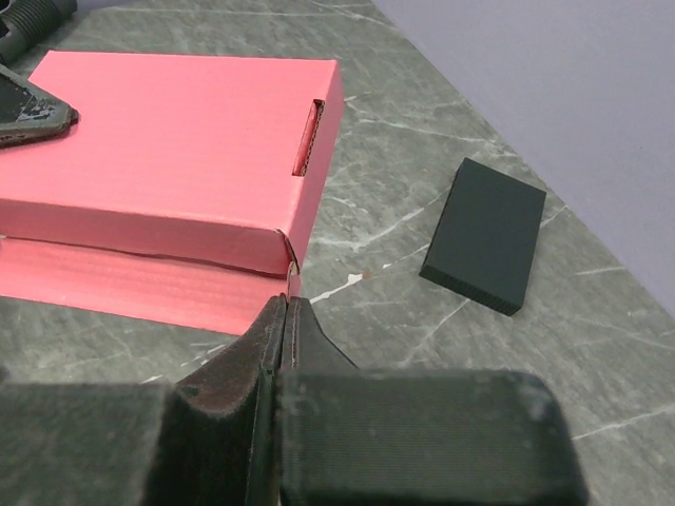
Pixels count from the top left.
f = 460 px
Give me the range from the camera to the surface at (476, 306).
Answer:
0.470 m
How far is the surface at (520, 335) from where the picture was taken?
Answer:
0.463 m
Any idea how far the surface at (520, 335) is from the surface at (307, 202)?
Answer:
0.382 m
